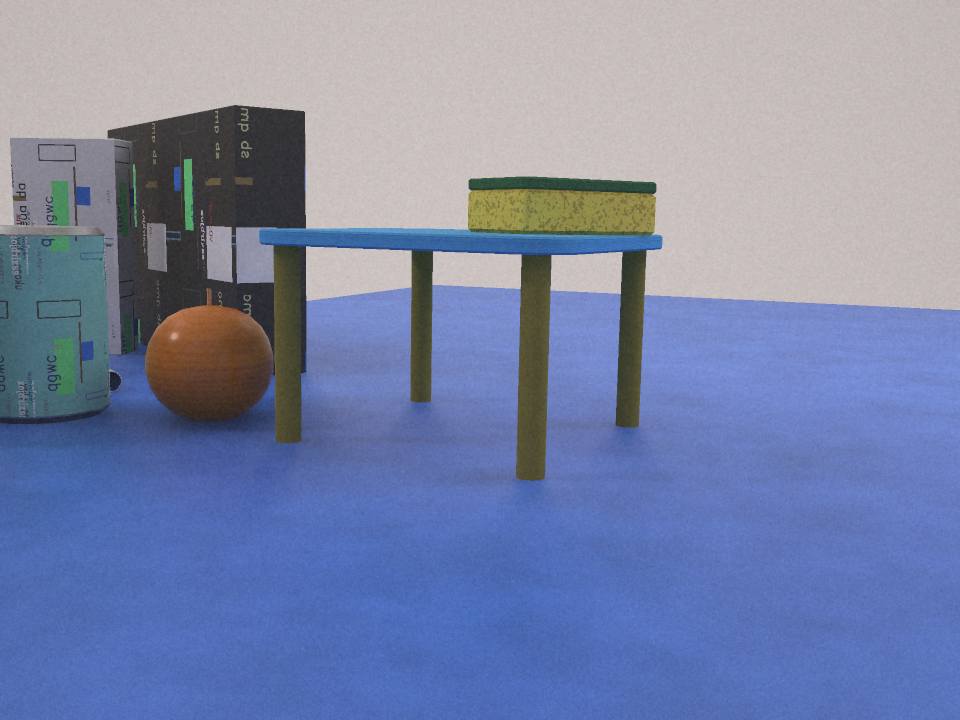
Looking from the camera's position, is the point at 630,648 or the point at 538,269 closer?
the point at 630,648

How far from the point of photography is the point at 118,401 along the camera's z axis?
24.55 inches

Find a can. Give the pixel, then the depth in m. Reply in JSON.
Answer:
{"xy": [53, 324], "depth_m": 0.546}

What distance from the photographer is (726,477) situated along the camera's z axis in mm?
467

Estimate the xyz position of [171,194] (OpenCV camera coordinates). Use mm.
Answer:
(-252, -135, 803)

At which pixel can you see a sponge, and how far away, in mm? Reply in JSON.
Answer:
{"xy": [561, 206], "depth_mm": 489}

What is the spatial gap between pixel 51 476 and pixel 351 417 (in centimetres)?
18.6

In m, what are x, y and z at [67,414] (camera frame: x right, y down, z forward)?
(-0.234, 0.031, 0.557)

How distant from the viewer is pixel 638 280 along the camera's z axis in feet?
1.846

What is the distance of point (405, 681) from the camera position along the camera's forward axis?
256 millimetres

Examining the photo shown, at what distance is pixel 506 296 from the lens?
151.7 cm

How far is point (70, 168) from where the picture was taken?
80.1cm

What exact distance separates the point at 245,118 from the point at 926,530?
1.702ft

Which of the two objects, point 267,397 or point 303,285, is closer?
point 267,397

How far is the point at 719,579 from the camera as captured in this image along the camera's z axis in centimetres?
33.3

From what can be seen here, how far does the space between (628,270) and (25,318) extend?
33.7cm

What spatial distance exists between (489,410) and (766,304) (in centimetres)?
95.0

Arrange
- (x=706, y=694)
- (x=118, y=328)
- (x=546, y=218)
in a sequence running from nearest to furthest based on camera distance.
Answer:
(x=706, y=694)
(x=546, y=218)
(x=118, y=328)

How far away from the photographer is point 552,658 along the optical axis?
0.271m
